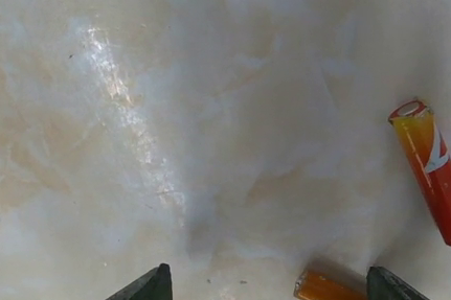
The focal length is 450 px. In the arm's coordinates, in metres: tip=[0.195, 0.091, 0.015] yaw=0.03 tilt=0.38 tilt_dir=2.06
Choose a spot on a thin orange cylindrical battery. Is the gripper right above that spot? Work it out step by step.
Thin orange cylindrical battery: pixel (411, 119)
Going straight down, the gripper lands at: (272, 262)
Error right in the image ≈ 0.037 m
Error up in the image ≈ 0.057 m
Image right, in the arm's axes = (cos(yaw), sin(yaw)) = (cos(0.03), sin(0.03)) = (1.000, 0.030)
Image up, in the arm's axes = (-sin(yaw), cos(yaw)) = (-0.030, 1.000)
Move = error right × image right + error up × image up = 0.037 × (1.000, 0.030) + 0.057 × (-0.030, 1.000) = (0.035, 0.058) m
Target = tip + move = (0.195, 0.091) + (0.035, 0.058) = (0.230, 0.149) m
Length of the move = √(0.035² + 0.058²) = 0.068 m
Lined up (within 0.02 m)? 0.068 ≥ 0.02, so no
